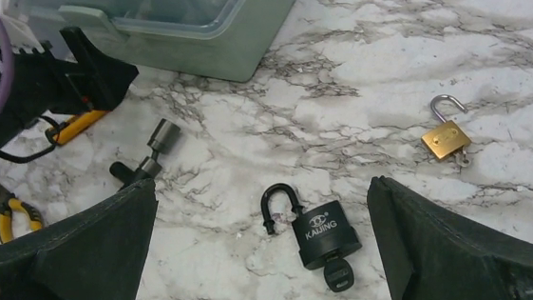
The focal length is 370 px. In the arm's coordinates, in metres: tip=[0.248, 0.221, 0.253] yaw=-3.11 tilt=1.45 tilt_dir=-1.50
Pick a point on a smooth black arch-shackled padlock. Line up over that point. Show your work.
Smooth black arch-shackled padlock: at (326, 236)
Spot straight below the gripper: (354, 295)
Gap right in the picture ≈ -0.017 m
Gap up in the picture ≈ 0.048 m
Picture right, in the arm's axes = (cos(yaw), sin(yaw)) = (cos(-3.11), sin(-3.11)) = (-1.000, -0.032)
Picture up, in the arm's axes = (-sin(yaw), cos(yaw)) = (0.032, -1.000)
Move = gap right · picture right + gap up · picture up = -0.017 · (-1.000, -0.032) + 0.048 · (0.032, -1.000) = (0.019, -0.047) m
New position = tip + move = (0.248, 0.221) + (0.019, -0.047) = (0.267, 0.174) m
Length of the move = √(0.019² + (-0.047)²) = 0.051 m
Lined up before moving (within 0.02 m)? 0.051 ≥ 0.02, so no
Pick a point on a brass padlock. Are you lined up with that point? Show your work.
Brass padlock: at (446, 141)
Spot straight below the gripper: (354, 295)
Gap right in the picture ≈ 0.109 m
Gap up in the picture ≈ 0.135 m
Picture right, in the arm's axes = (cos(yaw), sin(yaw)) = (cos(-3.11), sin(-3.11)) = (-1.000, -0.032)
Picture up, in the arm's axes = (-sin(yaw), cos(yaw)) = (0.032, -1.000)
Move = gap right · picture right + gap up · picture up = 0.109 · (-1.000, -0.032) + 0.135 · (0.032, -1.000) = (-0.105, -0.138) m
New position = tip + move = (0.248, 0.221) + (-0.105, -0.138) = (0.143, 0.083) m
Length of the move = √((-0.105)² + (-0.138)²) = 0.173 m
Lined up (within 0.02 m)? 0.173 ≥ 0.02, so no
